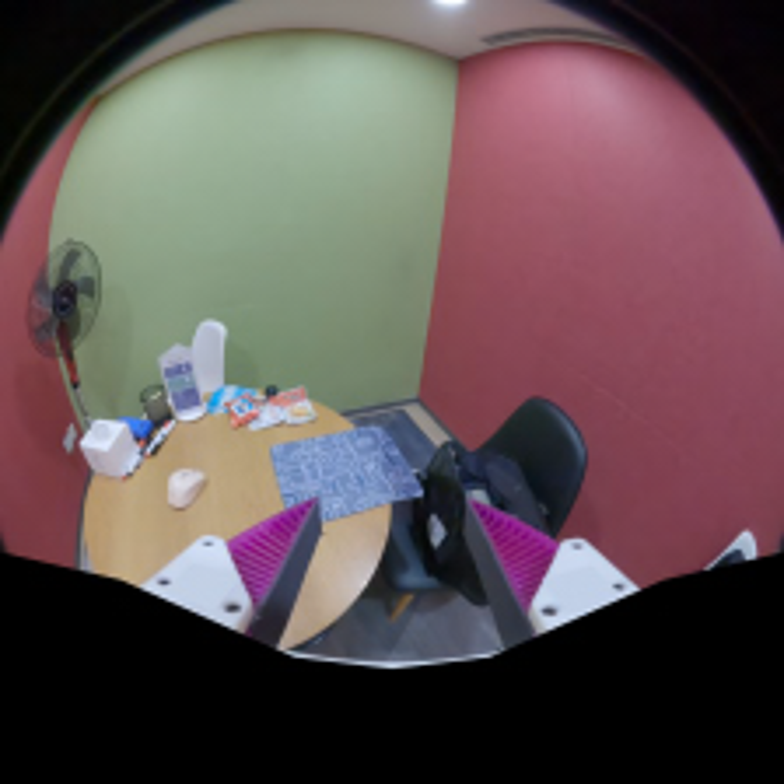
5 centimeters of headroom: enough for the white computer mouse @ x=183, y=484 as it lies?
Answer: yep
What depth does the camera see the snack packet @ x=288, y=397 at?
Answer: 86.8 centimeters
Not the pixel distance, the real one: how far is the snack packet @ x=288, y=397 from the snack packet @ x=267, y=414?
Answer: 9.4 centimeters
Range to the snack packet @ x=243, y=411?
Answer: 76.8 centimeters
